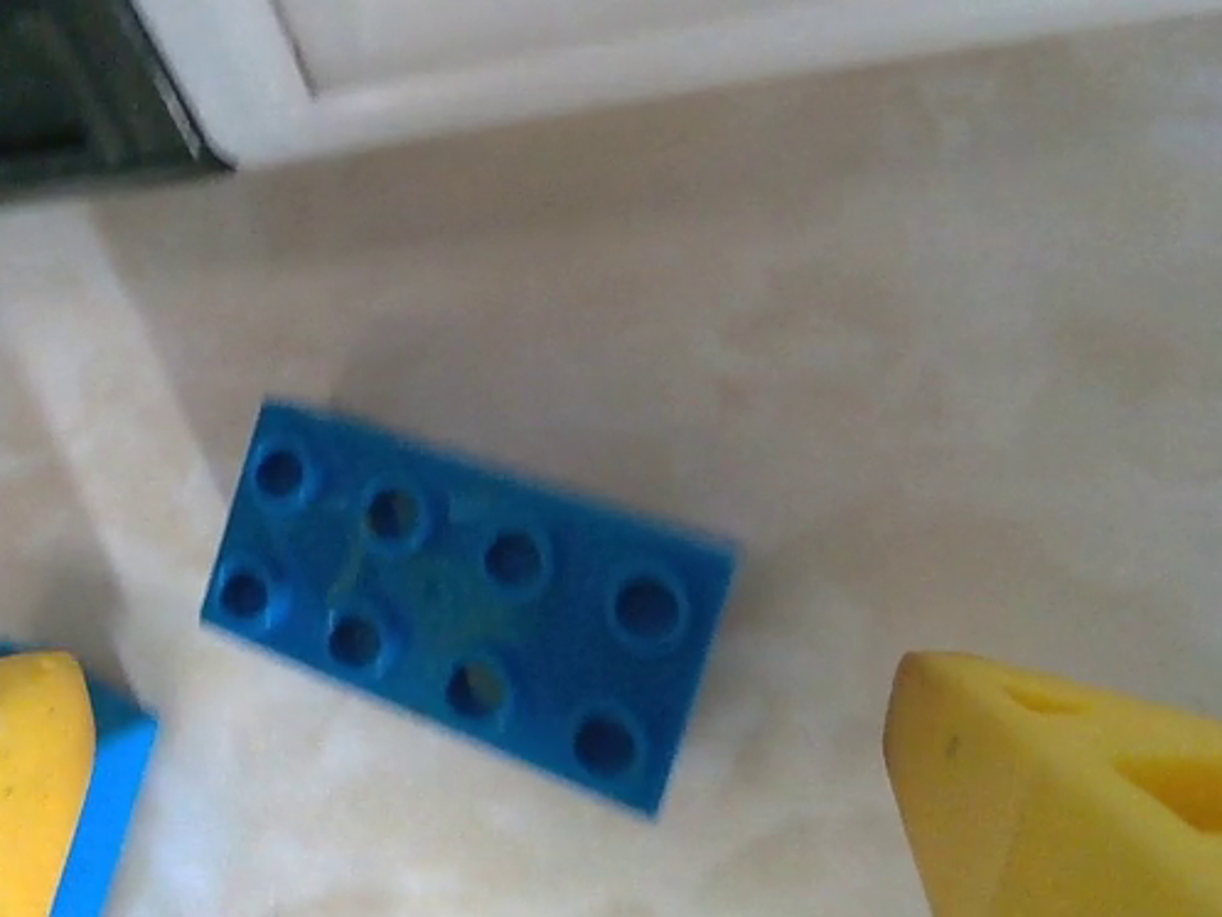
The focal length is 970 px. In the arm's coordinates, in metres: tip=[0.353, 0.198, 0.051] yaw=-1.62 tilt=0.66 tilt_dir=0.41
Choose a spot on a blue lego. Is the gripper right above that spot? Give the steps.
Blue lego: at (542, 620)
Going straight down, the gripper lands at: (545, 662)
Gap right in the image ≈ 0.000 m
Gap up in the image ≈ 0.004 m
Image right, in the arm's axes = (cos(yaw), sin(yaw)) = (cos(-1.62), sin(-1.62)) = (-0.049, -0.999)
Image up, in the arm's axes = (-sin(yaw), cos(yaw)) = (0.999, -0.049)
Move = gap right * image right + gap up * image up = 0.000 * (-0.049, -0.999) + 0.004 * (0.999, -0.049) = (0.004, 0.000) m
New position = tip + move = (0.353, 0.198) + (0.004, 0.000) = (0.357, 0.198) m
Distance to move = sqrt(0.004^2 + 0.000^2) = 0.004 m
Lined up (within 0.02 m)? 0.004 < 0.02, so yes
